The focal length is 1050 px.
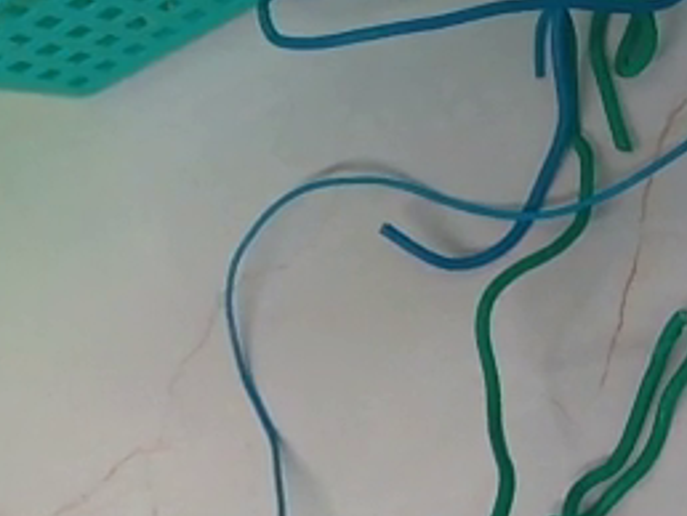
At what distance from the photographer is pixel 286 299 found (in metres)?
0.278

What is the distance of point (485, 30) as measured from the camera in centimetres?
27.0

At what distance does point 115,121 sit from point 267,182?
6.1 centimetres

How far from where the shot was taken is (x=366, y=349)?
0.265 m

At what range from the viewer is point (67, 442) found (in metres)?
0.299

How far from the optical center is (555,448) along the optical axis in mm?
240

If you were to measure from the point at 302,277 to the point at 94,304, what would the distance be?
0.070m

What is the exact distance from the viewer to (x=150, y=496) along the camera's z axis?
283 millimetres

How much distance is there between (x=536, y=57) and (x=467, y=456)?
0.317 ft

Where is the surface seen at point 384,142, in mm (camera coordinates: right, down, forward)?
(10, -30, 276)

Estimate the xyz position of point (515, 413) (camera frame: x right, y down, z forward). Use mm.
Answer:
(38, 35, 245)

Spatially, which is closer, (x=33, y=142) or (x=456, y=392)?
(x=456, y=392)

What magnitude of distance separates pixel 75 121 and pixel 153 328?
3.05 inches

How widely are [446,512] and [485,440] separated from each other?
1.9 centimetres

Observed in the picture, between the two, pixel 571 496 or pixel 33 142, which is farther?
pixel 33 142

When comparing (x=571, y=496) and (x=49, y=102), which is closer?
(x=571, y=496)

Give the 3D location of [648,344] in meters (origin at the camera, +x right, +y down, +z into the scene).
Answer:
(0.064, 0.019, 0.236)

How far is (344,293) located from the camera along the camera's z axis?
27.1 centimetres

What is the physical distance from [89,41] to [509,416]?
14.6 cm

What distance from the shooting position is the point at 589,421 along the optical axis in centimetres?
23.8

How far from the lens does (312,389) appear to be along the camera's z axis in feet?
0.882
